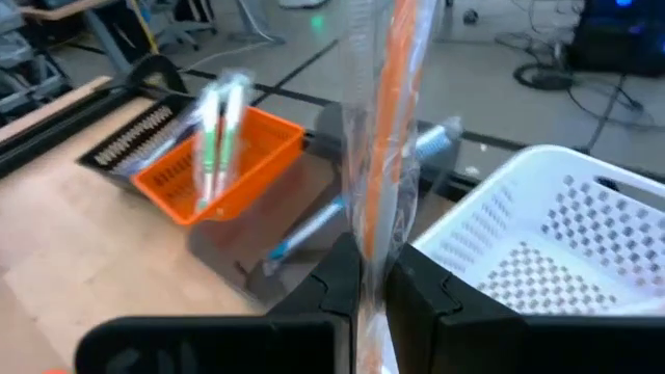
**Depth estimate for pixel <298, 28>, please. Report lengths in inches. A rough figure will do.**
119 in

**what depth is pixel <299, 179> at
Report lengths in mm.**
377 mm

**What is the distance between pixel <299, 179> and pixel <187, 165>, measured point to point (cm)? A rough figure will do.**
13 cm

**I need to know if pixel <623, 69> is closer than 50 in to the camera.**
No

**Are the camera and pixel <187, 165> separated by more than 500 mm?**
No

